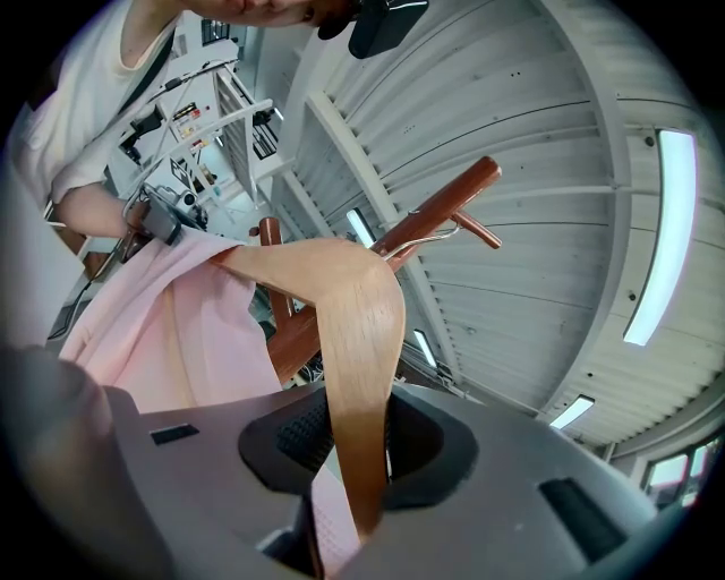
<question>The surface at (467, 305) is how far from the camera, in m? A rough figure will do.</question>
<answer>Depth: 2.22 m.</answer>
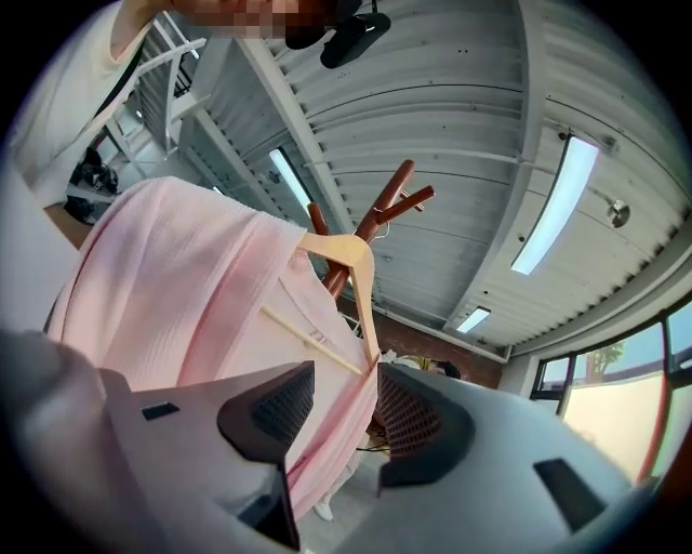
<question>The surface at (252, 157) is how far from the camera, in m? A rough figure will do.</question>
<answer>Depth: 2.50 m.</answer>
